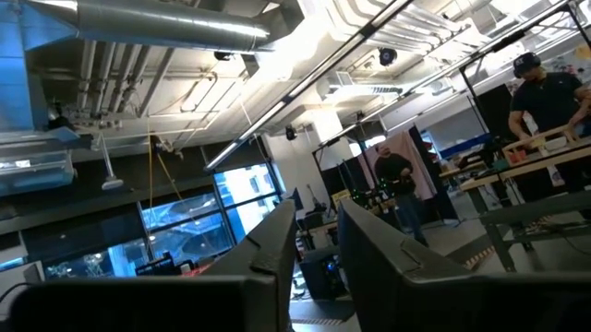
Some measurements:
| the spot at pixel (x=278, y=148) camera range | 5.58 meters |
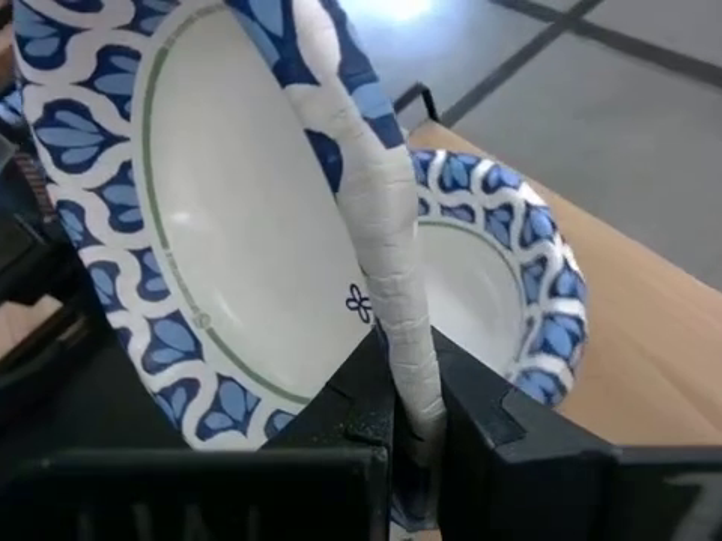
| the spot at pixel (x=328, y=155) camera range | 0.07 meters |
